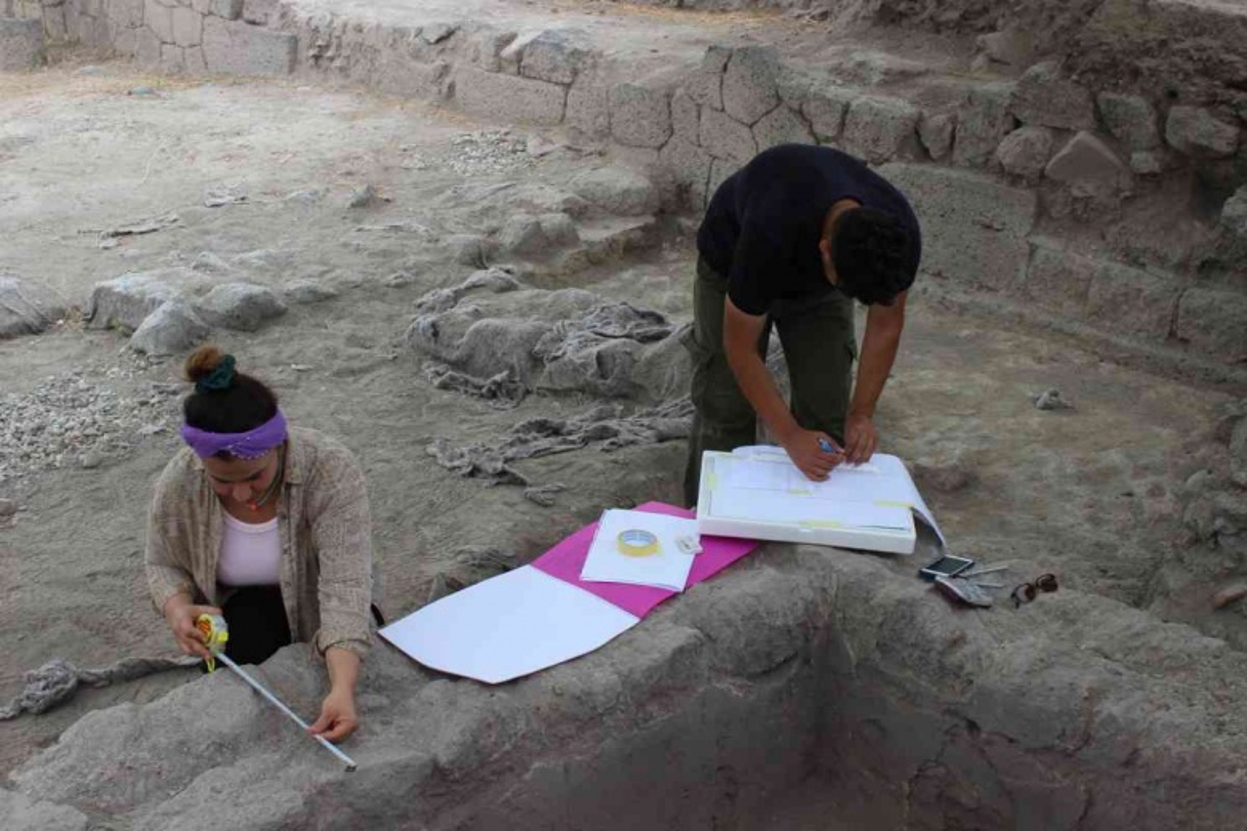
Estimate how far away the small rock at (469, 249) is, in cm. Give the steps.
Edges: (447, 251), (487, 251)
Physical span ≈ 20.6 cm
Apparent span = 487 - 447 = 40 px
Focal length ≈ 1300 px
Distance = focal length · physical span / apparent span = 1300 · 20.6 / 40 = 669.5 cm
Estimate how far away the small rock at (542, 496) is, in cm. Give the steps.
Edges: (523, 492), (566, 488)
Physical span ≈ 14.3 cm
Apparent span = √((566 - 523)² + (492 - 488)²) = 43 px
Distance = focal length · physical span / apparent span = 1300 · 14.3 / 43 = 432.3 cm
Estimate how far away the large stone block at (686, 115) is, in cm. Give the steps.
Edges: (684, 89), (683, 141)
Physical span ≈ 29.0 cm
Apparent span = √((684 - 683)² + (141 - 89)²) = 52 px
Distance = focal length · physical span / apparent span = 1300 · 29.0 / 52 = 725.0 cm
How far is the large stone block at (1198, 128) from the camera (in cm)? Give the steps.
Edges: (1164, 128), (1240, 136)
Physical span ≈ 31.6 cm
Apparent span = √((1240 - 1164)² + (136 - 128)²) = 76 px
Distance = focal length · physical span / apparent span = 1300 · 31.6 / 76 = 540.5 cm
